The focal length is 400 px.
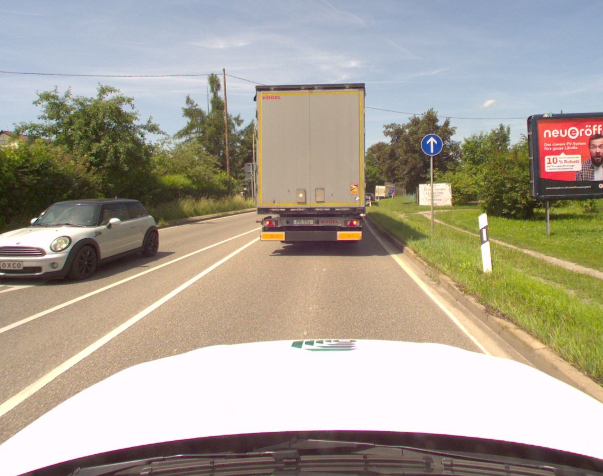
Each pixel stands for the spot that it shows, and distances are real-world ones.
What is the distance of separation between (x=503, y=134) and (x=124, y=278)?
45778mm

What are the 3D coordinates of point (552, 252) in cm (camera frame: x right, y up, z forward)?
(680, -36, 1059)

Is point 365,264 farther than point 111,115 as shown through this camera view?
No

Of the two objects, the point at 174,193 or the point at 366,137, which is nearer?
the point at 366,137

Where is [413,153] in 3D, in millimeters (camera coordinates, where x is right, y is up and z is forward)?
(10422, 7804, 35864)

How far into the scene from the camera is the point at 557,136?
1256 cm

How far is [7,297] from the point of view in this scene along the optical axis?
640cm

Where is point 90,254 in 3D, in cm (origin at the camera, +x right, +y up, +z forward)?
(-392, -28, 769)

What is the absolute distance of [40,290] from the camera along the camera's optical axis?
675 centimetres

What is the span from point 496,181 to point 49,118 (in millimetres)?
20561

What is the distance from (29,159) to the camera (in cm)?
1280

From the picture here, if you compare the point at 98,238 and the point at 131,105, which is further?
the point at 131,105

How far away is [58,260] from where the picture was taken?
7583mm

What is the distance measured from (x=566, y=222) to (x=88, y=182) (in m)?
19.5

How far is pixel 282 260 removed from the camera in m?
9.00

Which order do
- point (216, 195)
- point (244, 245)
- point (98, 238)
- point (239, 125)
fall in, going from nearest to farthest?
1. point (98, 238)
2. point (244, 245)
3. point (216, 195)
4. point (239, 125)

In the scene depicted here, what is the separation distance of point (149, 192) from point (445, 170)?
2533cm

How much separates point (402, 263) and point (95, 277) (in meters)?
5.86

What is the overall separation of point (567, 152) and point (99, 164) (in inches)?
707

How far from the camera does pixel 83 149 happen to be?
16646 mm

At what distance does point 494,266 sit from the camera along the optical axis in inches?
240

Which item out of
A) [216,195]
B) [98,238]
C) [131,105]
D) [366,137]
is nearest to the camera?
[98,238]

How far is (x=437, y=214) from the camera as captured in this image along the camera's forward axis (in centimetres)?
2369
